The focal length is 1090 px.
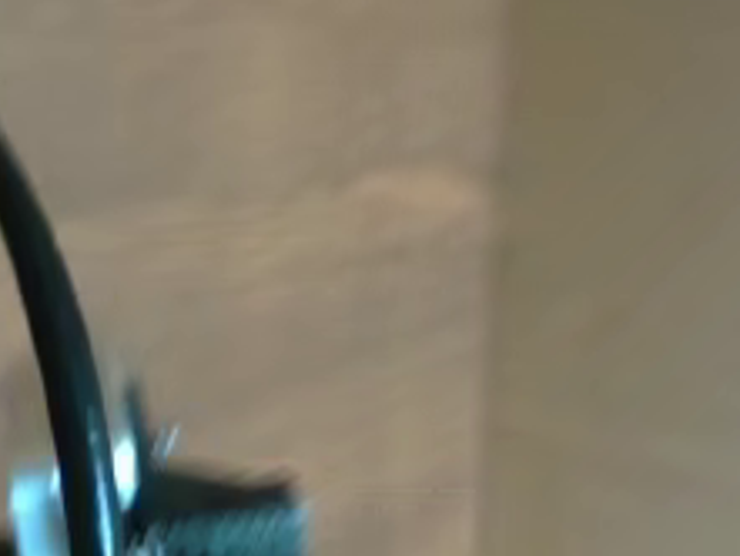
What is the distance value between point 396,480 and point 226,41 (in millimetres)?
400

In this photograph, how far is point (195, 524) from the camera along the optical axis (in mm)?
191

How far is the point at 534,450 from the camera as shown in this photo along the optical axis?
102.9 centimetres

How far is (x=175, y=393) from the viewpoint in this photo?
0.61 meters

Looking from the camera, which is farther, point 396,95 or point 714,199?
point 714,199

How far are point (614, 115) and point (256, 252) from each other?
406mm

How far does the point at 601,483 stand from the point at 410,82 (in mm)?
403

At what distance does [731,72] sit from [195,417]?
0.52 meters

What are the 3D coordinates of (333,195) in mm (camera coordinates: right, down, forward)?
(-27, -55, 745)

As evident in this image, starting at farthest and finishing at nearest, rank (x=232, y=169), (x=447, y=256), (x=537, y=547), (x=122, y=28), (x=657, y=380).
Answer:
(x=537, y=547) → (x=657, y=380) → (x=447, y=256) → (x=232, y=169) → (x=122, y=28)

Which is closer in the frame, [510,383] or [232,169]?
[232,169]

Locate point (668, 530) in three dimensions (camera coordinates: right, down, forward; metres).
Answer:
(0.238, 0.209, 0.983)

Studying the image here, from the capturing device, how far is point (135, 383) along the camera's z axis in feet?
1.89

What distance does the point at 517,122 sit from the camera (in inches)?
39.02

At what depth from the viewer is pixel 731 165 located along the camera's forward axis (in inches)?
36.25

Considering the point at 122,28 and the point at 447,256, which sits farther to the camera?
the point at 447,256

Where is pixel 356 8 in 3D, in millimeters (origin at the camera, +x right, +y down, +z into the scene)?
(-12, -182, 746)

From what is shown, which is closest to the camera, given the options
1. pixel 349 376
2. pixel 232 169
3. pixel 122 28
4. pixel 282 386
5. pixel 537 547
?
pixel 122 28

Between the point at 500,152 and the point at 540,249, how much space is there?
0.09 metres

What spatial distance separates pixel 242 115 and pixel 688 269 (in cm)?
45.1

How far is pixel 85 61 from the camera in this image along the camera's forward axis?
1.701 ft

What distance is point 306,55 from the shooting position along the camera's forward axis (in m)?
0.70

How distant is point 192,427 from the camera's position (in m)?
0.63
